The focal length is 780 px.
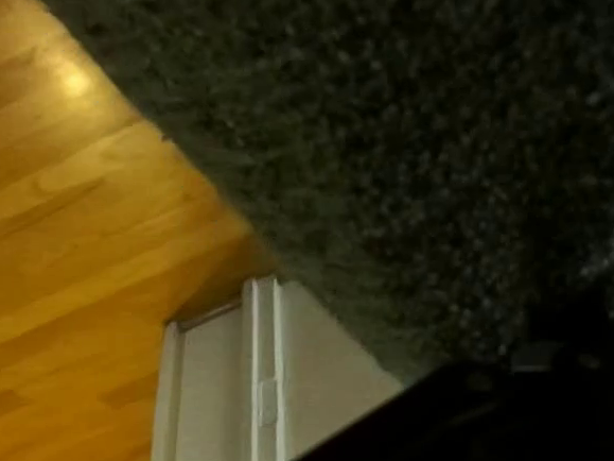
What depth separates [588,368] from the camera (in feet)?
0.389

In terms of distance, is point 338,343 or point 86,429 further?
point 86,429

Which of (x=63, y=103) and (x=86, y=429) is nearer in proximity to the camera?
(x=63, y=103)

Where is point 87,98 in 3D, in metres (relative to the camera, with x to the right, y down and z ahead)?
(-0.322, -0.199, 1.260)

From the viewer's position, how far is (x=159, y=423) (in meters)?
1.455

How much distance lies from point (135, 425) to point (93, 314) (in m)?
0.368

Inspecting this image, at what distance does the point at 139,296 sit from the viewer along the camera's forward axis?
5.115ft

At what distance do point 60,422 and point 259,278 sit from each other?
0.613 m

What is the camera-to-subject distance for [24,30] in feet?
3.875

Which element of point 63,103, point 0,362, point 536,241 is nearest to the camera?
point 536,241

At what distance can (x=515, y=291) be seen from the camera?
0.439 feet

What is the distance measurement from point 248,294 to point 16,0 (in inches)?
25.07

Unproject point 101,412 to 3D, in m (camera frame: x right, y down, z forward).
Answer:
(-0.433, 0.394, 1.804)

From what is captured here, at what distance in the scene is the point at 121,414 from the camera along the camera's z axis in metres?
1.806

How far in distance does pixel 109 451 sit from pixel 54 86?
38.56 inches

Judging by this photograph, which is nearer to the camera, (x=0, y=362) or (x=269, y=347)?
(x=269, y=347)

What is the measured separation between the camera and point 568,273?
0.426ft

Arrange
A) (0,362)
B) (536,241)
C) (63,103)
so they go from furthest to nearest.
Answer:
(0,362) > (63,103) > (536,241)

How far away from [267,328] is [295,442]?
0.809 feet

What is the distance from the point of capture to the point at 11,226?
4.705 ft

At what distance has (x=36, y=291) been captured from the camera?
5.068 ft

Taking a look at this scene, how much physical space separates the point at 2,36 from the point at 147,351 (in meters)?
0.709

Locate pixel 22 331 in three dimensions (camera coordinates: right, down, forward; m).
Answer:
(-0.528, 0.193, 1.617)
